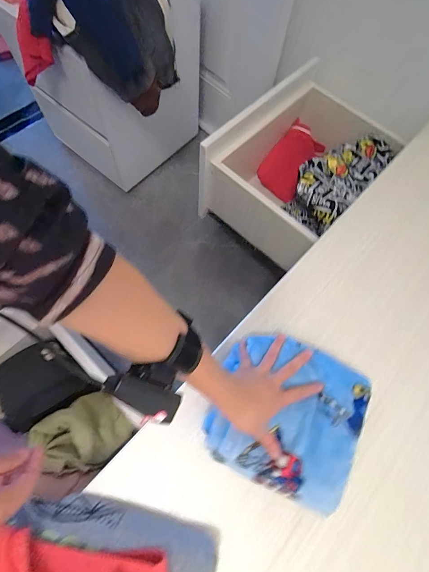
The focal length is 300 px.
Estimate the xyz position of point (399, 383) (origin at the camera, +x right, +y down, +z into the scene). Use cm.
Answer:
(31.8, 16.8, 52.5)

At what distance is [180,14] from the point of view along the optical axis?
0.883 metres

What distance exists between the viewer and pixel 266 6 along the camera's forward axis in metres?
0.648

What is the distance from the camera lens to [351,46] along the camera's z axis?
1.998 ft

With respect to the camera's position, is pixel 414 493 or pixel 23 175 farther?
pixel 414 493

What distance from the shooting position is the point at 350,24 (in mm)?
519

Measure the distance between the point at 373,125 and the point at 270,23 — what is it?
1.477ft

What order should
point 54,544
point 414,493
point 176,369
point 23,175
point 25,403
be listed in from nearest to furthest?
1. point 23,175
2. point 176,369
3. point 54,544
4. point 414,493
5. point 25,403

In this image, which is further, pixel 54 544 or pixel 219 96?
pixel 219 96

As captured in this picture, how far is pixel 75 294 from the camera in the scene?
0.711ft

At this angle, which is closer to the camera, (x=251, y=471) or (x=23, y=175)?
(x=23, y=175)

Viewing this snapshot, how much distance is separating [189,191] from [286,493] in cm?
97.7

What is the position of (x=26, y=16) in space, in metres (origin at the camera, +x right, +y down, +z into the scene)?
(-0.420, -0.600, 0.671)

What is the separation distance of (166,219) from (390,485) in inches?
38.15

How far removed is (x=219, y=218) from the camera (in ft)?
3.063

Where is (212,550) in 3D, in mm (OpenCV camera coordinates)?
(-3, 341, 392)

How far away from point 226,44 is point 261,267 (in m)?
0.660

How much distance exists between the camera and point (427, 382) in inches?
20.61

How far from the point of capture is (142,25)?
65.6cm

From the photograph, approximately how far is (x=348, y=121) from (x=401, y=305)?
70.4cm

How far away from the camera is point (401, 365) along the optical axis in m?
0.533

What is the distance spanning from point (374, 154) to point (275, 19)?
0.418 m

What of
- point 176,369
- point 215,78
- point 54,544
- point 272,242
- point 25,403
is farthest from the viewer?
point 215,78
